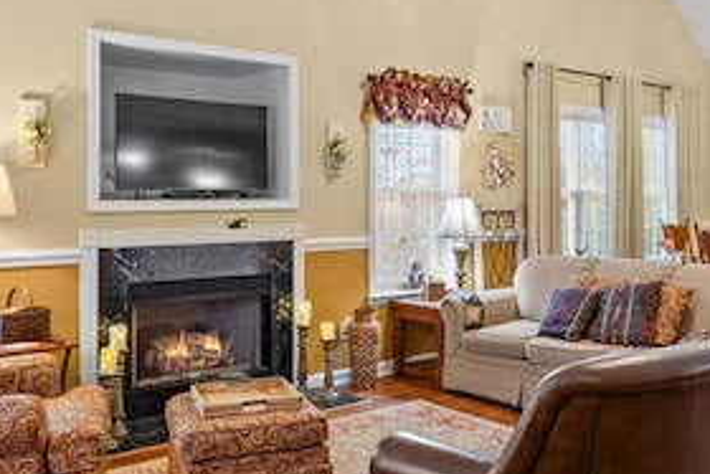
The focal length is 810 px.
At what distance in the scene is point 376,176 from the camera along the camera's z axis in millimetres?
5973

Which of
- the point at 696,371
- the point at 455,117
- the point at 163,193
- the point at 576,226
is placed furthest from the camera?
the point at 576,226

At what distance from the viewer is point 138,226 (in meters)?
5.09

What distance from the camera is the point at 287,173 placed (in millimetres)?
5611

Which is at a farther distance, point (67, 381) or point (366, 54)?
point (366, 54)

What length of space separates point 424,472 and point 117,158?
3.51 metres

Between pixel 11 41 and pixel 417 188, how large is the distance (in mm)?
2933

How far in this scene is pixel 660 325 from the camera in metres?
4.41

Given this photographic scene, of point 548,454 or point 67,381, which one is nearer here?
point 548,454

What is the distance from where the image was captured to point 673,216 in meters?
8.05

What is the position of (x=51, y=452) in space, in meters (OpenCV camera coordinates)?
(-1.06, 0.77, 3.18)

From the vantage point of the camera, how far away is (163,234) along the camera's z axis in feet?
16.8

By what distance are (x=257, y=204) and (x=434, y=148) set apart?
1605mm

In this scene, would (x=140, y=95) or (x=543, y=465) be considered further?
(x=140, y=95)

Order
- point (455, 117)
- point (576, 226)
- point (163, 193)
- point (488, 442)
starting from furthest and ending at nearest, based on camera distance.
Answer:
point (576, 226), point (455, 117), point (163, 193), point (488, 442)

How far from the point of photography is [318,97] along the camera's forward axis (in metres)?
5.68

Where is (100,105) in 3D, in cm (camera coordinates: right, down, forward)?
(-146, -79, 499)

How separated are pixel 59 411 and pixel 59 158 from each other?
179cm

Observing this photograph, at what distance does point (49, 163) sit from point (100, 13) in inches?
35.7

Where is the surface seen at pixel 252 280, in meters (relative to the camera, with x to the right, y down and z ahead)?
(-0.64, 0.27, 5.50)

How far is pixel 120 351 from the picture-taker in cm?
492

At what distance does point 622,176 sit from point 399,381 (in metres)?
3.15

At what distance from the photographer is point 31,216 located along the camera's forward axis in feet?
15.5
